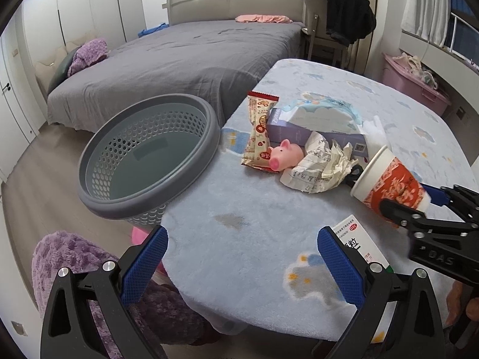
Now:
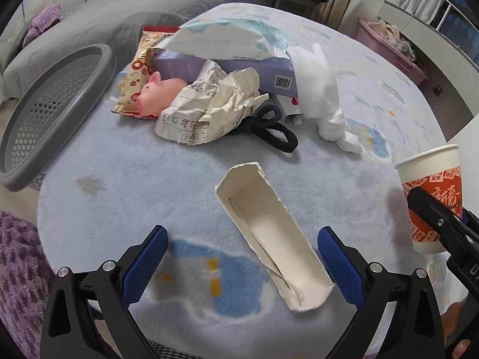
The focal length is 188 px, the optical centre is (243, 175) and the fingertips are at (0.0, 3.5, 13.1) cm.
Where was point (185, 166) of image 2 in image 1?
[309, 207]
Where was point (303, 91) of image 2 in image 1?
[373, 155]
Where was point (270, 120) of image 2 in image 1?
[356, 175]
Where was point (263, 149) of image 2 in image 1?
[351, 195]
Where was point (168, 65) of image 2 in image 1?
[279, 130]
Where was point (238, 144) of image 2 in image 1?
[337, 192]
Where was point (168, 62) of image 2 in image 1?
[279, 128]
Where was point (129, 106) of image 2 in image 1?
[258, 161]
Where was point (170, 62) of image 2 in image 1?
[281, 129]
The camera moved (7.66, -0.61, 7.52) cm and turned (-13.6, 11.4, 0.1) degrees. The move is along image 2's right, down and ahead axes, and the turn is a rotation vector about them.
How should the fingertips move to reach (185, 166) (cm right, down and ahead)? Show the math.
In image 1: (309, 207)
Lens distortion: too large to triangulate
Depth by eye ≈ 13.7 cm
Right of the camera ≈ -4.4 cm
Down from the camera ≈ -0.7 cm
From the fingertips = (right, down, depth) - fingertips = (-4.4, -0.7, 13.7) - (0.0, 3.5, 13.1) = (-4.4, -4.2, 0.6) cm
Between the fingers? no
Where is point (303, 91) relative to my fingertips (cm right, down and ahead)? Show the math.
In image 1: (373, 155)
Lens distortion: too large to triangulate
Depth by eye ≈ 13.7 cm
Right of the camera ≈ 4.9 cm
Down from the camera ≈ -6.8 cm
From the fingertips = (right, down, depth) - fingertips = (4.9, -6.8, 13.7) - (0.0, 3.5, 13.1) = (4.9, -10.3, 0.6) cm
Between the fingers? no
